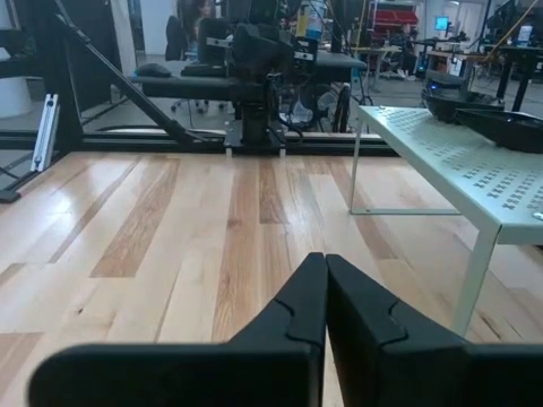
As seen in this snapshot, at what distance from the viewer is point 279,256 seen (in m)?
0.425

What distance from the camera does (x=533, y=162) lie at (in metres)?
0.292

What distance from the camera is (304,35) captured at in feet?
1.989

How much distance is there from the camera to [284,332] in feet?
0.200

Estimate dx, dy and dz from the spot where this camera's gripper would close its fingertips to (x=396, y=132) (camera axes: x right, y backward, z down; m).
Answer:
(0.106, -0.246, -0.090)

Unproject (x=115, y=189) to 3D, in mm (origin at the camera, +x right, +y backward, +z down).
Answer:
(-242, -584, -22)

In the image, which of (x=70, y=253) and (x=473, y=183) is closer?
(x=473, y=183)

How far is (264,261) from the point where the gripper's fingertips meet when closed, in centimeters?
31.1

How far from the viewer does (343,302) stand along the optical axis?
7.8cm

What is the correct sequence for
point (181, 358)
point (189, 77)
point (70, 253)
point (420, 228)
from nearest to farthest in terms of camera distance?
point (181, 358) → point (70, 253) → point (420, 228) → point (189, 77)

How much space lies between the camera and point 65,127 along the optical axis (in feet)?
2.383

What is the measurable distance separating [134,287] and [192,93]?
1.448 ft

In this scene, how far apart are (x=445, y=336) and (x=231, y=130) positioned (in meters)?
0.767

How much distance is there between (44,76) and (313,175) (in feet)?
1.711

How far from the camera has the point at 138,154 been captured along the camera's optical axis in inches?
29.19

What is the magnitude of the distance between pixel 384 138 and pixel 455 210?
0.246 metres

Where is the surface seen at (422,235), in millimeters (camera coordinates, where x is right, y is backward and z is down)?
(199, -472, 43)

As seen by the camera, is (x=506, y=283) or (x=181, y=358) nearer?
(x=181, y=358)

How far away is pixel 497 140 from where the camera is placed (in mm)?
326

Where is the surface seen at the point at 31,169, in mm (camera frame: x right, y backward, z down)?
(-406, -639, -58)

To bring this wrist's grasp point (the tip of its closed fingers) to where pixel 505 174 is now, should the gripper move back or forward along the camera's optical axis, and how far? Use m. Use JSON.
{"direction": "forward", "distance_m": 0.150}

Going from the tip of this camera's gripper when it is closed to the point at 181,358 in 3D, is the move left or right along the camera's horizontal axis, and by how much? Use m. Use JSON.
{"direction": "left", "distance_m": 0.025}

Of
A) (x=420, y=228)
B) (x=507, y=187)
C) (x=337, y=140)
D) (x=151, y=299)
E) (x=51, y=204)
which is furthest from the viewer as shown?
(x=337, y=140)

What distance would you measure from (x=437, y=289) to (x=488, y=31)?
377.7cm

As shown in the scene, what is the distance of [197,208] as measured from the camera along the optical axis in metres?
0.530

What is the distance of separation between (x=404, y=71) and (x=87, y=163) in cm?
332.1

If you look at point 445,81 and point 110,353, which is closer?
point 110,353
